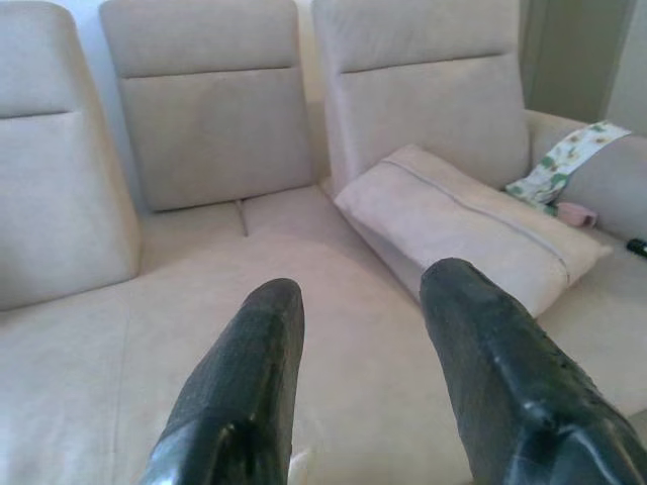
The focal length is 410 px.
[INFO] camera range to the point at (398, 417): 60.9 cm.
[INFO] straight-line distance the point at (219, 275) to the point at (616, 167): 101.1 cm.
[INFO] the point at (18, 55) range from camera: 81.7 cm.
[INFO] the point at (329, 377) observed depth: 66.7 cm.
[INFO] estimated depth of the point at (391, 100): 105.4 cm.
